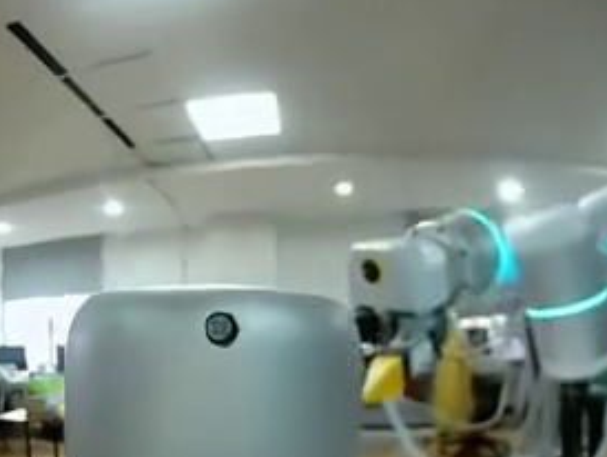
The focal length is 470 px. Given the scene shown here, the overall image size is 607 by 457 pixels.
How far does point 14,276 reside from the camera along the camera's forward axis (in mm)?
4866

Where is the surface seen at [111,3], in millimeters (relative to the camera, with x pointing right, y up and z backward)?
(-837, 1145, -1964)

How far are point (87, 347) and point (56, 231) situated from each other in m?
5.43

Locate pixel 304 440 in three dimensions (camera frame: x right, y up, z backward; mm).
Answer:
(1, -32, -66)

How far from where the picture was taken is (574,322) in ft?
1.39

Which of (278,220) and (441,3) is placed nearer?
(441,3)

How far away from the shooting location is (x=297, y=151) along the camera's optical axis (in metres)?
3.99

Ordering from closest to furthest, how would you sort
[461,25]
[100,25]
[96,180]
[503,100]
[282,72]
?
1. [100,25]
2. [461,25]
3. [282,72]
4. [503,100]
5. [96,180]

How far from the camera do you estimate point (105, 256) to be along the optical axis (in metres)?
5.00

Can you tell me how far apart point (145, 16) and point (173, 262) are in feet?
10.88

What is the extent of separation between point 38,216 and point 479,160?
432.1cm

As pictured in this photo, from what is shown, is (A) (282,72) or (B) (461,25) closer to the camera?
(B) (461,25)

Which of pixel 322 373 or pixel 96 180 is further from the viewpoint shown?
pixel 96 180

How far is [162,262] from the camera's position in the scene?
5.01 m

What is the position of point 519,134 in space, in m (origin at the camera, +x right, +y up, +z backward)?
(1.825, 0.878, -3.647)

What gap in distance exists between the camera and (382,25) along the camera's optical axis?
2.42 meters

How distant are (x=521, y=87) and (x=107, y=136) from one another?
2983mm

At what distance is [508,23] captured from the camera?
2308mm

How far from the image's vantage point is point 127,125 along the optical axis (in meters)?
3.20

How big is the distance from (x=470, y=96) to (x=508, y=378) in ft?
7.11

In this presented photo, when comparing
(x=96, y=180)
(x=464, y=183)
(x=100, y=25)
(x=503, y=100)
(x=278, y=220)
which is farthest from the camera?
(x=278, y=220)

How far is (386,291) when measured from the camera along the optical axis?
42.2 cm

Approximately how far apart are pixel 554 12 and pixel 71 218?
4.58m
